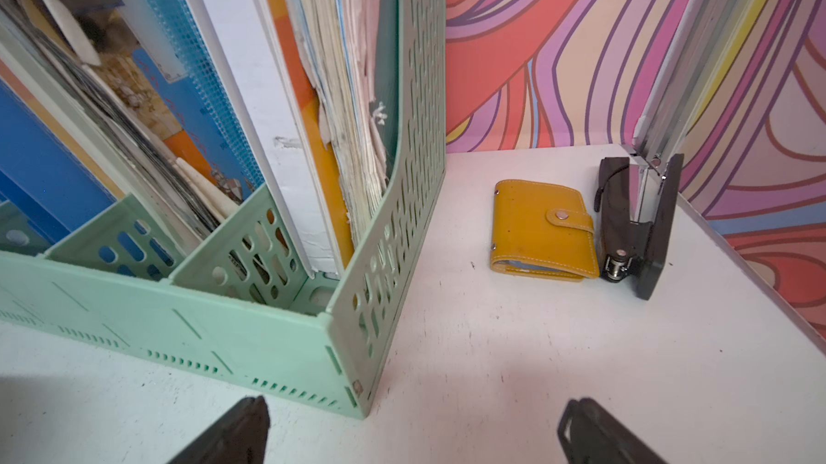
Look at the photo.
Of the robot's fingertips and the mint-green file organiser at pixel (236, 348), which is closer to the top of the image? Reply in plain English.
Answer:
The mint-green file organiser at pixel (236, 348) is closer to the top edge than the robot's fingertips.
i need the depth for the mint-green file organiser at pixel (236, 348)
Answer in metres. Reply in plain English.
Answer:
It's roughly 0.160 m from the lens.
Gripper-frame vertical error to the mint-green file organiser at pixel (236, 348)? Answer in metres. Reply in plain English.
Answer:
Shift 0.030 m down.
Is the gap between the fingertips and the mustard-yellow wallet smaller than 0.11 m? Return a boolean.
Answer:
false
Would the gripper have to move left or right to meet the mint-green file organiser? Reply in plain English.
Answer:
The mint-green file organiser? left.
